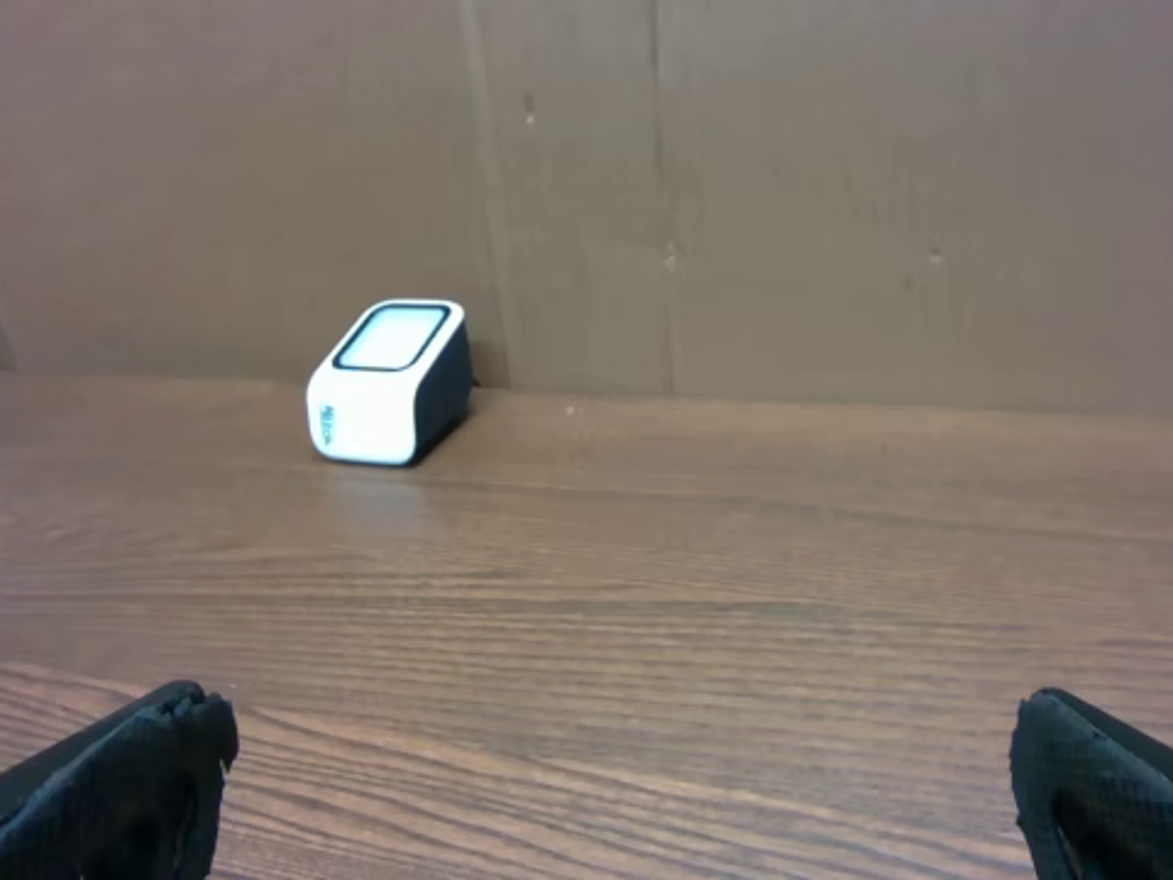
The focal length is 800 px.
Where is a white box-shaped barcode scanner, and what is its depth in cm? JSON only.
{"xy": [389, 387], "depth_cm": 55.3}
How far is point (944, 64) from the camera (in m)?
0.51
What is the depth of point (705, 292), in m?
0.61
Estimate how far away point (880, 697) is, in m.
0.34
